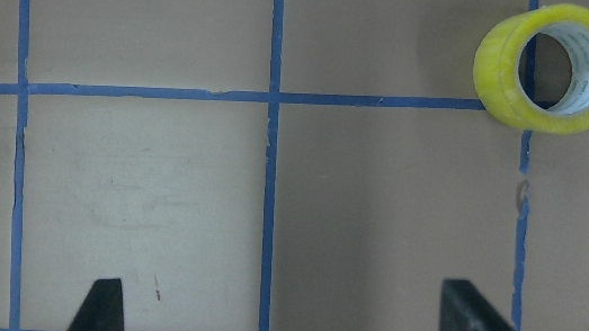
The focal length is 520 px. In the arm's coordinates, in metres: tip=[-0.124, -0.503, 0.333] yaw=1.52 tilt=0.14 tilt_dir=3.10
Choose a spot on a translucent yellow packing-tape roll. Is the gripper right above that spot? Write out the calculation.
Translucent yellow packing-tape roll: pixel (568, 24)
Where the gripper would land: (254, 174)
Error right in the image ≈ 0.273 m
Error up in the image ≈ 0.129 m
Image right, in the arm's axes = (cos(yaw), sin(yaw)) = (cos(1.52), sin(1.52)) = (0.051, 0.999)
Image up, in the arm's axes = (-sin(yaw), cos(yaw)) = (-0.999, 0.051)
Move = error right × image right + error up × image up = 0.273 × (0.051, 0.999) + 0.129 × (-0.999, 0.051) = (-0.115, 0.279) m
New position = tip + move = (-0.124, -0.503) + (-0.115, 0.279) = (-0.239, -0.224) m
Distance to move = √((-0.115)² + 0.279²) = 0.302 m
Lined up (within 0.02 m)? 0.302 ≥ 0.02, so no
